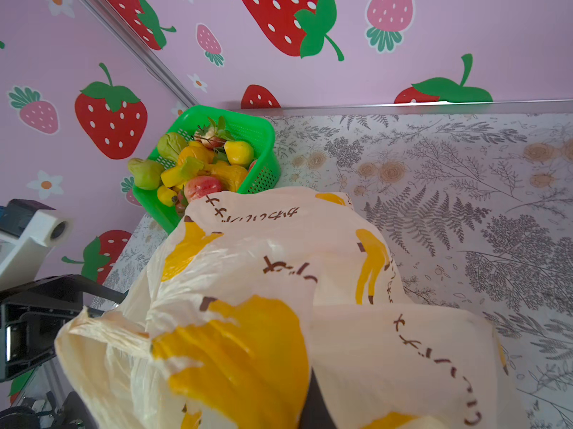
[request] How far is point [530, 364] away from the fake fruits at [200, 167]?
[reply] About 52.3 cm, straight-line.
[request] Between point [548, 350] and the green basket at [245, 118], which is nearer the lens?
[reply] I'd say point [548, 350].
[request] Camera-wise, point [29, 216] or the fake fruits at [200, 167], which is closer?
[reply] It's point [29, 216].
